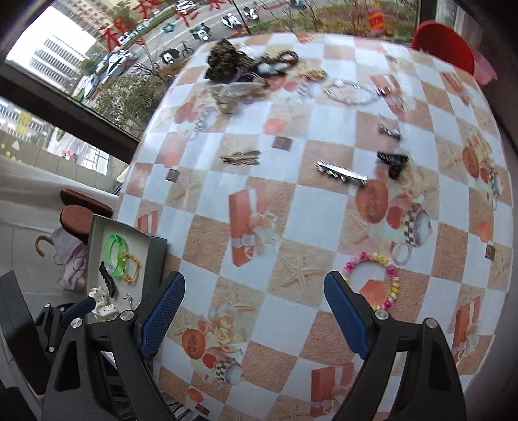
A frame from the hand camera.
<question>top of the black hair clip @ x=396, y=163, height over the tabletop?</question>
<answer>approx. 18 millimetres</answer>
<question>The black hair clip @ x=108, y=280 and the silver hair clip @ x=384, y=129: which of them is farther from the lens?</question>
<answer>the black hair clip</answer>
